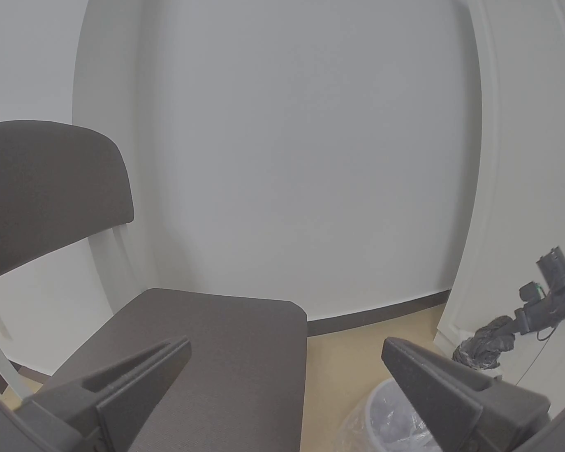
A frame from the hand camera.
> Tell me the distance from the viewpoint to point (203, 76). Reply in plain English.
Somewhere near 0.524 m.
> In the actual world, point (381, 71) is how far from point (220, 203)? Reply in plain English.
My estimate is 0.700 m.
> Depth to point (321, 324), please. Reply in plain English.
Maybe 0.839 m.
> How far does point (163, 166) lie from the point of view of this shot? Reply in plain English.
Maybe 0.579 m.
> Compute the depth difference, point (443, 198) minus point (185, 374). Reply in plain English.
Point (443, 198) is 0.532 m farther back.
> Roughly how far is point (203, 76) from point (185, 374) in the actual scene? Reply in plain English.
About 0.707 m.
